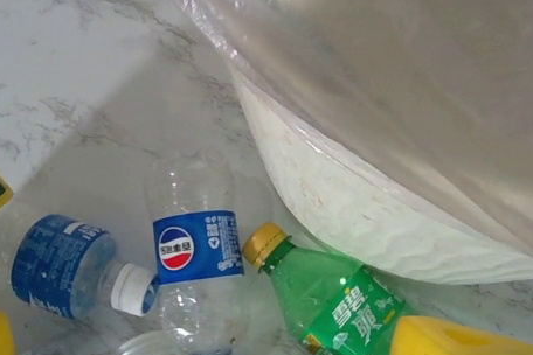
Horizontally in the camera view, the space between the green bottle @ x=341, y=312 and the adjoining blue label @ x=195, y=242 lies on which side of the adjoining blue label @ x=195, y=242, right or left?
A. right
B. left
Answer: A.
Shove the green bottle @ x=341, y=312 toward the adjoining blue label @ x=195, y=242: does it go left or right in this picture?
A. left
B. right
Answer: A.
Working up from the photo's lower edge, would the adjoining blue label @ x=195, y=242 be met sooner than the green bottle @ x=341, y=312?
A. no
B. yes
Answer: A.
